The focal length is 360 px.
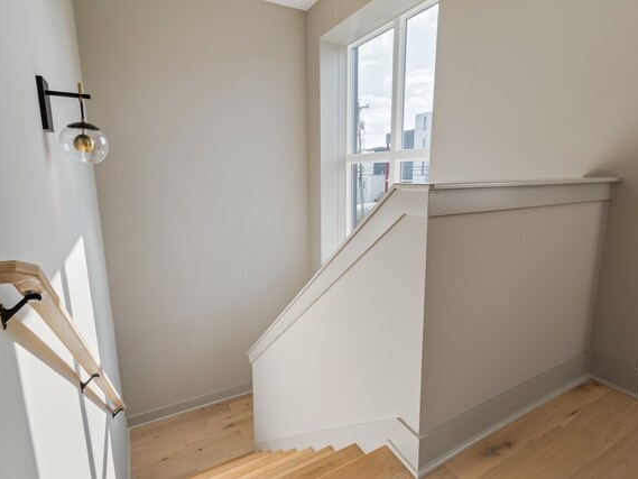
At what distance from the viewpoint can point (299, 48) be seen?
3229mm

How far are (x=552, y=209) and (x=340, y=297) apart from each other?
85 centimetres

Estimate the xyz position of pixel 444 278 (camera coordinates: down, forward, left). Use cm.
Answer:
(11, 103, -37)

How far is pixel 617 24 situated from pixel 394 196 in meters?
1.18

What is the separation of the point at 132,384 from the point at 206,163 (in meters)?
1.92

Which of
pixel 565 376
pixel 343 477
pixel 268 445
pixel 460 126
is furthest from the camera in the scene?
pixel 268 445

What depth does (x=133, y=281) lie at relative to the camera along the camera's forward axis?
9.23 ft

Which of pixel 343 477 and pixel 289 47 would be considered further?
pixel 289 47

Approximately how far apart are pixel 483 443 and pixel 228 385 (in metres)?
2.64

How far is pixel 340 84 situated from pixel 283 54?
0.57 m

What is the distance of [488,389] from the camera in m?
1.26

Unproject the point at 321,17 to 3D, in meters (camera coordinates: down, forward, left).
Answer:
(-1.87, 2.99, -0.02)

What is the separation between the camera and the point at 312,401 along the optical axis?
1744 millimetres

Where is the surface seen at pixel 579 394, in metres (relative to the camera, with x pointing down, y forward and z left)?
(0.65, 1.48, -1.09)

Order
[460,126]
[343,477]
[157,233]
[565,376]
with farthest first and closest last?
1. [157,233]
2. [460,126]
3. [565,376]
4. [343,477]

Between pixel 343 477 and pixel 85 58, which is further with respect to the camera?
pixel 85 58

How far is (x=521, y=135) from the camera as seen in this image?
5.63 feet

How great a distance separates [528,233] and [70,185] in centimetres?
184

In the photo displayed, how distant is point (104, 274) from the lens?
8.32ft

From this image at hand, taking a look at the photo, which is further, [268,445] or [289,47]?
[289,47]

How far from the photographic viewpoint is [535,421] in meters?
1.33

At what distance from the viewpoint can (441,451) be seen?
45.1 inches

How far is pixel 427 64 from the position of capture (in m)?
2.50
